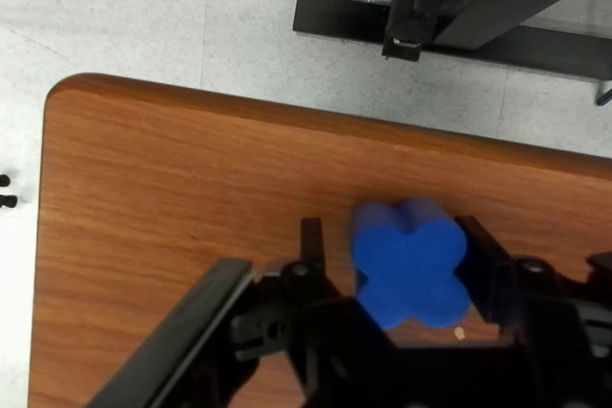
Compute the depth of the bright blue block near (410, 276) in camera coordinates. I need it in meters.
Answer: 0.149m.
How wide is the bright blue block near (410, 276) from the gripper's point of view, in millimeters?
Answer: 36mm.
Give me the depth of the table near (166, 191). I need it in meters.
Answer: 0.189m.
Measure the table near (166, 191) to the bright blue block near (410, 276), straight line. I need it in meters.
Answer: 0.106m.
